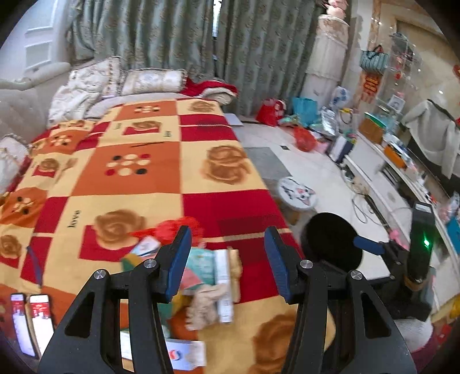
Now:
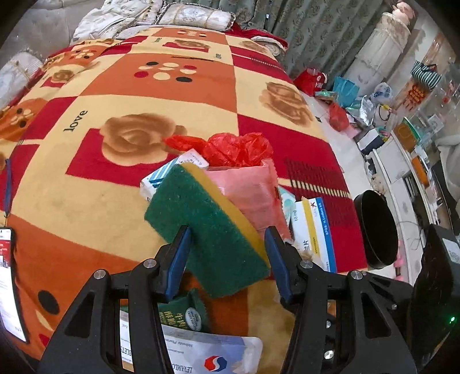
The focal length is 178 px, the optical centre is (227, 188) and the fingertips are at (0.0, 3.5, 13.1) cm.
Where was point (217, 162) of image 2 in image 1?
[163, 241]
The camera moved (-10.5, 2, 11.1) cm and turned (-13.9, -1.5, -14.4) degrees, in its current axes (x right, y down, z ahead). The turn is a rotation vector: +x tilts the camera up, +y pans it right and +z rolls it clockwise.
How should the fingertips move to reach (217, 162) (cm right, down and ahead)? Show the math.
Match in image 1: (163, 241)
Lens distortion: too large to triangulate
Depth ≈ 18.9 cm
Right of the camera = (x - centre x) · depth / focal length = (217 - 227) · 18.9 / 178 = -1.1 cm
Down from the camera = (y - centre y) · depth / focal length = (162 - 188) · 18.9 / 178 = -2.8 cm
From the fingertips = (right, down, depth) - fingertips = (-1.1, -2.8, 18.9) - (0.0, 3.5, 13.1) = (-1.1, -6.3, 5.8) cm
Would the fingertips close on that exact spot? no
